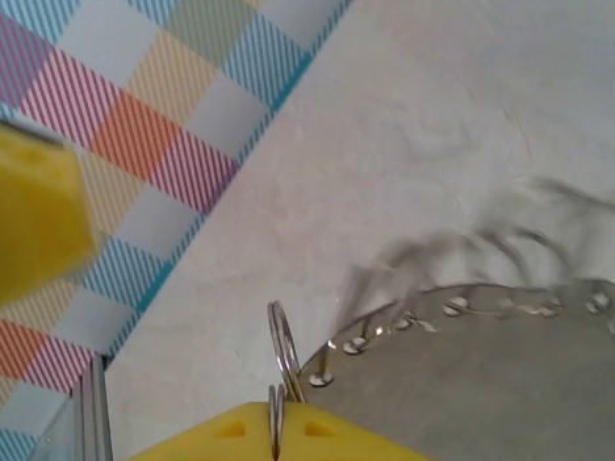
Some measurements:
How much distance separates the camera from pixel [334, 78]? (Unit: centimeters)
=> 57.2 centimetres
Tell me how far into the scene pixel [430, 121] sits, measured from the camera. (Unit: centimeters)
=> 41.7 centimetres
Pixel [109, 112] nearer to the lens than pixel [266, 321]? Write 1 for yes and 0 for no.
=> 0
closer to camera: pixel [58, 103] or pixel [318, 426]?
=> pixel [318, 426]
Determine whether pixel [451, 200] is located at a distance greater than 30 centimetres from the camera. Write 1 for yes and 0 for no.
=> 1
